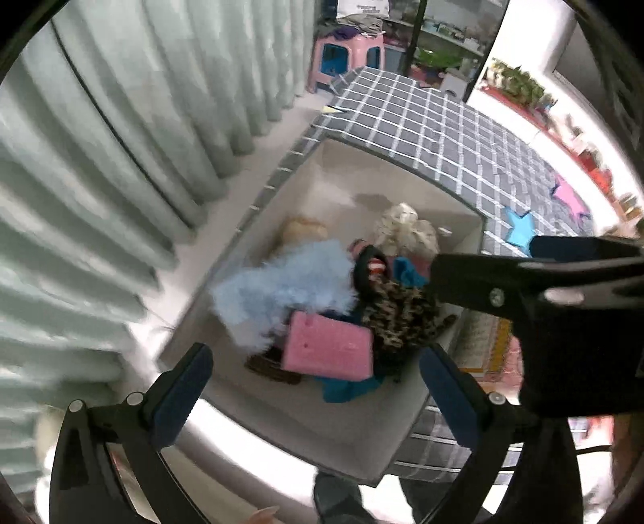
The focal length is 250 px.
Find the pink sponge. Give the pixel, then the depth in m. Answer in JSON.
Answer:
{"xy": [326, 348], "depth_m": 0.186}

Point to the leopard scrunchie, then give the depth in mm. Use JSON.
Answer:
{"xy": [397, 315], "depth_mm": 202}

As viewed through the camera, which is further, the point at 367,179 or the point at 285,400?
the point at 367,179

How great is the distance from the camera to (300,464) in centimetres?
66.5

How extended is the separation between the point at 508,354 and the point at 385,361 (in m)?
0.116

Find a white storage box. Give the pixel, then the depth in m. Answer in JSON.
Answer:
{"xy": [467, 233], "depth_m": 0.254}

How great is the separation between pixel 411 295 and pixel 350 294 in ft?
0.186

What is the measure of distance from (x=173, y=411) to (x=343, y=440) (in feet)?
0.736

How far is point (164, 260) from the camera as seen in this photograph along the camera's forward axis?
811 mm

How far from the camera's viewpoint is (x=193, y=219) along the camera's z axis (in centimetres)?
87.4

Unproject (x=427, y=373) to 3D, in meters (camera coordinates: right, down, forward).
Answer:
(0.050, 0.044, 0.098)

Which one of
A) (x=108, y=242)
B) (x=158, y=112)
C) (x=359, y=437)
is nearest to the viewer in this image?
(x=359, y=437)

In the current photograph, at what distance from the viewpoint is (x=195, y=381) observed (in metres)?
0.086

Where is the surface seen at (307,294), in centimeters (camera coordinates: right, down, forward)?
(-0.7, 1.7, 21.5)

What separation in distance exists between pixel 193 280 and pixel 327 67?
4.476ft

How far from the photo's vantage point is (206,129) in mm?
718

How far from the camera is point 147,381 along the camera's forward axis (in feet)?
2.406

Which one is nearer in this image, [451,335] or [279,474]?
[451,335]

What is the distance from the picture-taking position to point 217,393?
183 millimetres

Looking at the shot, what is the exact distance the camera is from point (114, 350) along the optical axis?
0.665 meters
